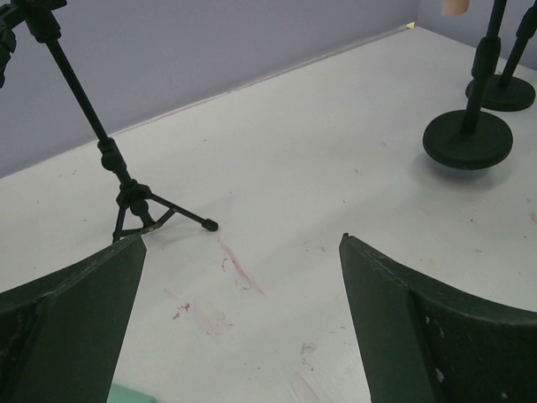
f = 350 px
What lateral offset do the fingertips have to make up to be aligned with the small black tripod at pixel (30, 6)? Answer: Roughly 16.6 cm to the left for the small black tripod at pixel (30, 6).
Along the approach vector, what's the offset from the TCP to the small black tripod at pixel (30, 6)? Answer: That'd be 20.1 cm.
